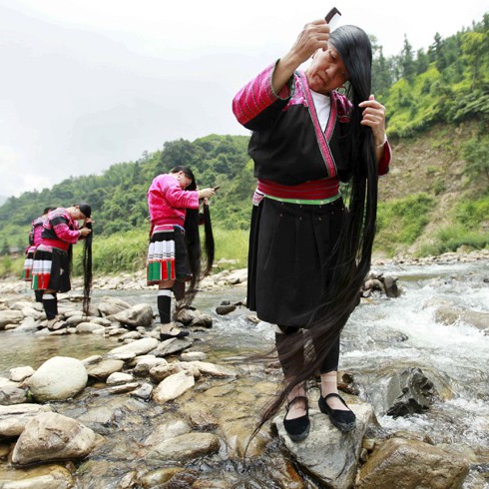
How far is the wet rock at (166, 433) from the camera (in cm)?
185.2
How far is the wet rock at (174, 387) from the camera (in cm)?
240.1
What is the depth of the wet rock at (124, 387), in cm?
241.8
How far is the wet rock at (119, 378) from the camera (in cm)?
255.7
